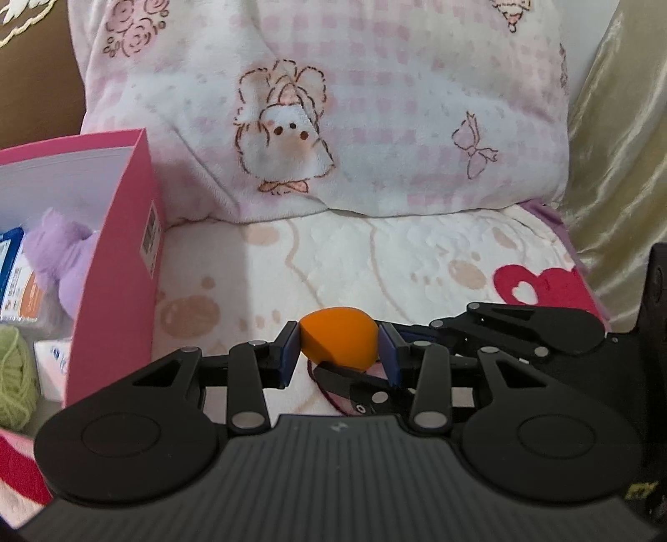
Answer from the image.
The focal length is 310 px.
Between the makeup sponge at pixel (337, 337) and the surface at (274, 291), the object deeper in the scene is the surface at (274, 291).
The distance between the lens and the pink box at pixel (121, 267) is 14.6 cm.
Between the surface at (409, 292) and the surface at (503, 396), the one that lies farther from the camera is the surface at (409, 292).
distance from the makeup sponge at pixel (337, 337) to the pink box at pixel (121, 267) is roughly 12.8 cm
